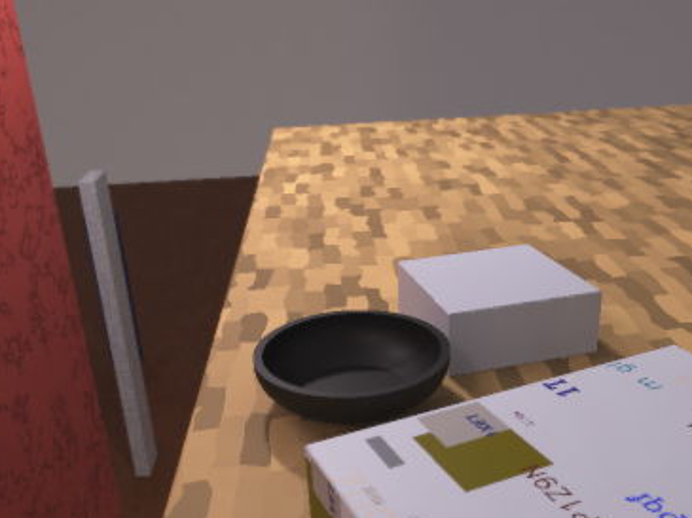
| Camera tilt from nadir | 71° |
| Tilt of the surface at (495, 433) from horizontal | 0° |
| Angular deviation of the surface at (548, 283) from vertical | 90° |
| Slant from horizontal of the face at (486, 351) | 90° |
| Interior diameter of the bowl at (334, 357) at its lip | 9 cm |
